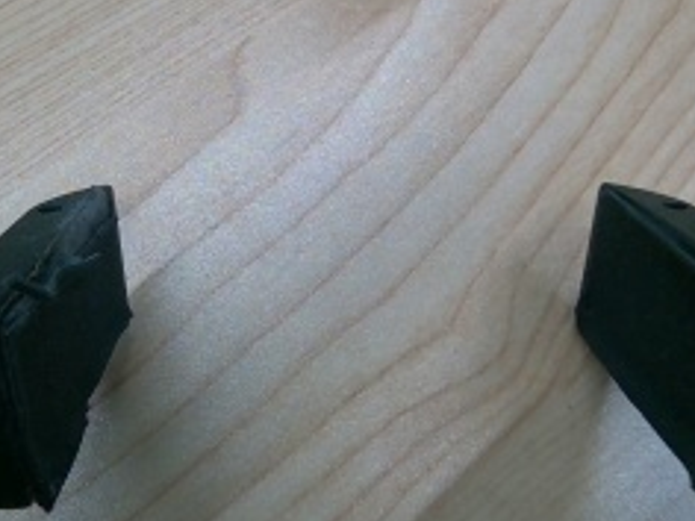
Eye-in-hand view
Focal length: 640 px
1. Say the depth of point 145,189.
Approximately 116mm.
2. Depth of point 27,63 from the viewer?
Approximately 125mm.
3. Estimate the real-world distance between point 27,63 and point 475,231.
Approximately 95mm.
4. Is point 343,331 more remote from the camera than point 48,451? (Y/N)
Y.
